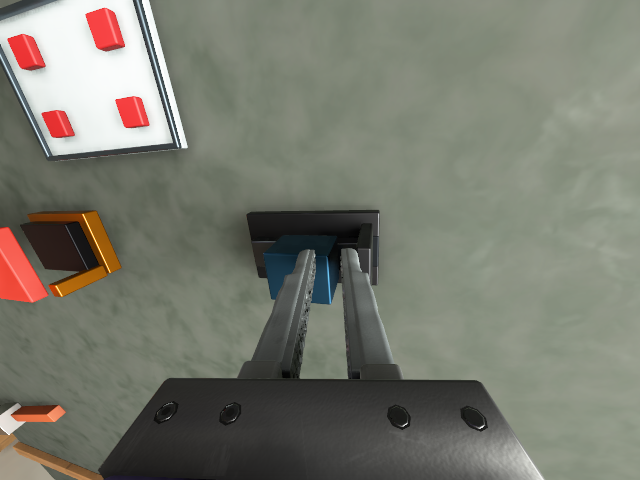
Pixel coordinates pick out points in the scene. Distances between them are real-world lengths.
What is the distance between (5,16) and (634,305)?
0.652 m

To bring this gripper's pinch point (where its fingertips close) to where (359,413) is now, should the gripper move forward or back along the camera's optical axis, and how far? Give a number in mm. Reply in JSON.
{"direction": "back", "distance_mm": 119}

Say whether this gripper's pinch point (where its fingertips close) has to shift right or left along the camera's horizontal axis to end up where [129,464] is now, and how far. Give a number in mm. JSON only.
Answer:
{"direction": "left", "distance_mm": 42}

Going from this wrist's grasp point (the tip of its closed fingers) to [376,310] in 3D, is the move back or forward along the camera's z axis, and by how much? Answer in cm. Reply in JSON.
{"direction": "back", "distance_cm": 7.1}

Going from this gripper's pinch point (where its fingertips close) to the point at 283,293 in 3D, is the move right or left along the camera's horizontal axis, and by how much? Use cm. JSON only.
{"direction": "left", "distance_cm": 2.4}

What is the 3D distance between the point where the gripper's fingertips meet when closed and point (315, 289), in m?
0.032

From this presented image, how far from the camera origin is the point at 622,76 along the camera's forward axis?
0.150 metres

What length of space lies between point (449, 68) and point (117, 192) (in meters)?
0.382

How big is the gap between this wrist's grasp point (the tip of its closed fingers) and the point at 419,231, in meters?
0.106

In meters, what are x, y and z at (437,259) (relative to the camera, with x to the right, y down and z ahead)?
(0.117, 0.019, 0.224)

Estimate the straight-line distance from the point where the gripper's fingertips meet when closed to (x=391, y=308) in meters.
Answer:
0.133

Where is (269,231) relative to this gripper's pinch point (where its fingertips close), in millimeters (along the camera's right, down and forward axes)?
(-61, -24, 75)

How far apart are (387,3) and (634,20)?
0.152m

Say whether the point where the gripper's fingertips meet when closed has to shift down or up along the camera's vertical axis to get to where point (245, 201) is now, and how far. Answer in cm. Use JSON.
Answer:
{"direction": "up", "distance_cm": 5.7}

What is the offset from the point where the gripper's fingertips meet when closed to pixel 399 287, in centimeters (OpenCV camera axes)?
(8.0, 3.7, 7.7)

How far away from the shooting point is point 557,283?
20.6cm

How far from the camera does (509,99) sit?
167 mm

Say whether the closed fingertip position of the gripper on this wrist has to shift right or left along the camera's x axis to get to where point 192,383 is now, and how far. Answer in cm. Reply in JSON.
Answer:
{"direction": "left", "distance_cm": 3.9}

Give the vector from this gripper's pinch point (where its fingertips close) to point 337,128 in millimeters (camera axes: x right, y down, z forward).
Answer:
(10, -114, 34)

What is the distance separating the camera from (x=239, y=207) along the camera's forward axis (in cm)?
25.5
